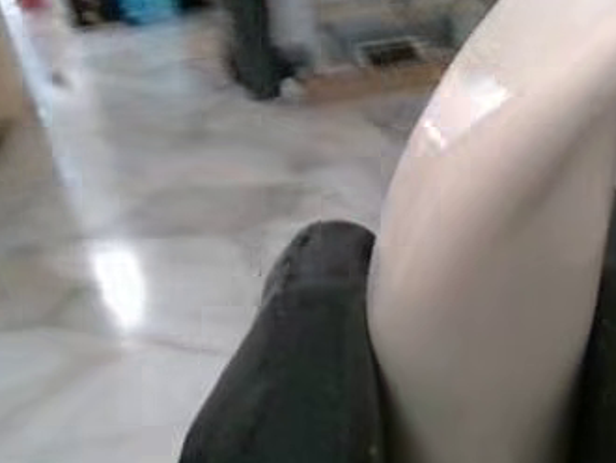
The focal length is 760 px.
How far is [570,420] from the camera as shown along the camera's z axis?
0.068 meters

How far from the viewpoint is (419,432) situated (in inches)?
2.71

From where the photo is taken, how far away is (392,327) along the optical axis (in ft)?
0.216

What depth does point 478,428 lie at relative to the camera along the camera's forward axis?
67mm

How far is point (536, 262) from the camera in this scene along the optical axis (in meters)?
0.059

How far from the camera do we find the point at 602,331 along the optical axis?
0.213 feet

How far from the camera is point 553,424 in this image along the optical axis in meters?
0.067

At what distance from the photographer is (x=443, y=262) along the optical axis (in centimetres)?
6.0

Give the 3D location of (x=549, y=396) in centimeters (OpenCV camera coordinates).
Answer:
(2.2, 1.5, 6.5)

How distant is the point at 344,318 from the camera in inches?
2.78
